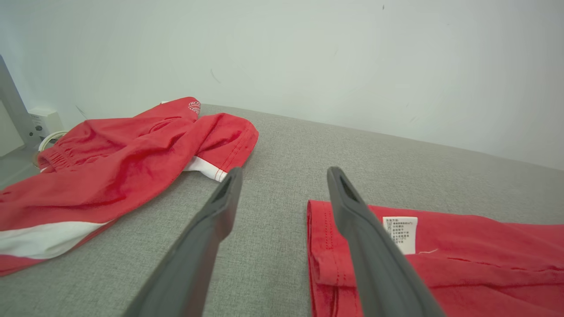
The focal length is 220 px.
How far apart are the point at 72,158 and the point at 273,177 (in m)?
0.226

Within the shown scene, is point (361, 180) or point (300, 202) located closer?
point (300, 202)

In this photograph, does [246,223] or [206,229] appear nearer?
[206,229]

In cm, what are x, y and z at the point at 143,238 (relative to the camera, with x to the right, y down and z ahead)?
(-11.3, 7.1, 17.5)

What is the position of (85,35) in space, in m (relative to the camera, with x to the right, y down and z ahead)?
(-0.520, -0.311, 0.541)

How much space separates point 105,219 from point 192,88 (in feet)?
1.601

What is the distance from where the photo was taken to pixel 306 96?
1.879 feet

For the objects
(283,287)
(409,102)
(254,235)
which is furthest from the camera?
(409,102)

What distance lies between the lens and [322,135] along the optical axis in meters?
0.362

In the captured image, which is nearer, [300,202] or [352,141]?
[300,202]

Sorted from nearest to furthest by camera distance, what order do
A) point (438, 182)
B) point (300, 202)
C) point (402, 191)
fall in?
point (300, 202) → point (402, 191) → point (438, 182)

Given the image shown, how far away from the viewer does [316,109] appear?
0.587 m

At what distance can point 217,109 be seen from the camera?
17.26 inches

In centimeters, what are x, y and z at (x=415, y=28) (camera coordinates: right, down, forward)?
(30.8, -28.4, 47.7)

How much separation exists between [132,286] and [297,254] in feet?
0.404

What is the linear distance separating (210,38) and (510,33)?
27.88 inches

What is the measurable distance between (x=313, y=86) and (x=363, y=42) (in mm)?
155

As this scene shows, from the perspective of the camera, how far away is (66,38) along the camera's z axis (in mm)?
546

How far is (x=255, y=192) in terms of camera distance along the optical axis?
22.7 centimetres

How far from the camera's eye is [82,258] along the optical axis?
0.513ft

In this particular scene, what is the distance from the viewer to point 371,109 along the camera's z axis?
0.576 metres

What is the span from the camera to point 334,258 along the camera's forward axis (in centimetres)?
15.7

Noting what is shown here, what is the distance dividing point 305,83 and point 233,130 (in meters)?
0.357
